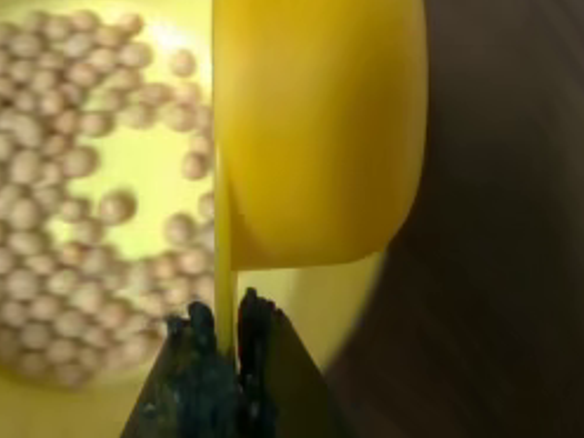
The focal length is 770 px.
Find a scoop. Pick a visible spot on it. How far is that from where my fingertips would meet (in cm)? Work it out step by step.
Where the fingertips would meet: at (205, 387), depth ≈ 9.5 cm
Scoop: at (321, 60), depth ≈ 9.9 cm
Forward = object depth - fingertip depth = 9.9 - 9.5 = 0.4 cm
Right of the fingertips ≈ 1.5 cm
Down from the fingertips ≈ -4.1 cm
Total distance = sqrt(forward^2 + right^2 + down^2) = sqrt(0.4^2 + 1.5^2 + (-4.1)^2) = 4.4 cm
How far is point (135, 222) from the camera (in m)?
0.184
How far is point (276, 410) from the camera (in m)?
0.071
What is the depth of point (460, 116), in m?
0.269
